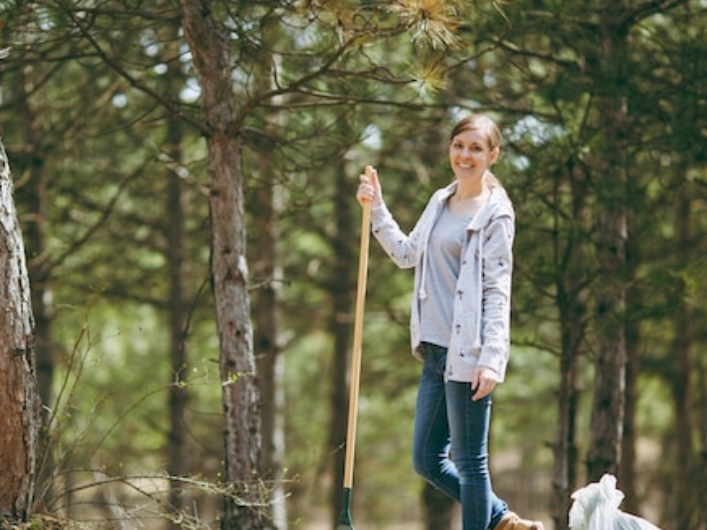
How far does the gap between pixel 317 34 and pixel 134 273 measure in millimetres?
13321

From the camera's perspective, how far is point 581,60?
18502 mm

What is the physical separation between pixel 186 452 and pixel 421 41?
1395 cm

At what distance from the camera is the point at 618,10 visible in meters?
17.2

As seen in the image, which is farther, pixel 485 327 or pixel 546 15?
pixel 546 15

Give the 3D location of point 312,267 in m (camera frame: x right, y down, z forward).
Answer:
(-0.42, 0.03, 27.40)

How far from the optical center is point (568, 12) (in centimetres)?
1782

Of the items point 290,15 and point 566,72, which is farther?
point 566,72

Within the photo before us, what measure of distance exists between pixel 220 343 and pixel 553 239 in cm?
320

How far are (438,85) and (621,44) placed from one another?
16.0 feet

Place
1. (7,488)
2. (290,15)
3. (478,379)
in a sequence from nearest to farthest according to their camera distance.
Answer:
(478,379)
(7,488)
(290,15)

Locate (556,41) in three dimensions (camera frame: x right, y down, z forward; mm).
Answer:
(1465, -1611, 19002)

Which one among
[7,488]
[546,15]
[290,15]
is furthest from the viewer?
[546,15]

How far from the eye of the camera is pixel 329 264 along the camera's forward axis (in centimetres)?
2859

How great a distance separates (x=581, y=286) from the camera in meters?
17.3

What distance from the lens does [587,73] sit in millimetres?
17672

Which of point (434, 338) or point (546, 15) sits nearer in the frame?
point (434, 338)

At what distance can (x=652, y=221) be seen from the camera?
1889cm

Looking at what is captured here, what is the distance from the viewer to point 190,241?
28799 mm

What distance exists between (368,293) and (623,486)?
3384 millimetres

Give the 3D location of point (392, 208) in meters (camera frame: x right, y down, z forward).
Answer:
(0.39, -0.56, 26.20)

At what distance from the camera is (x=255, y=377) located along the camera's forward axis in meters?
15.4

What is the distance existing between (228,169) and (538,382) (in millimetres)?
23627
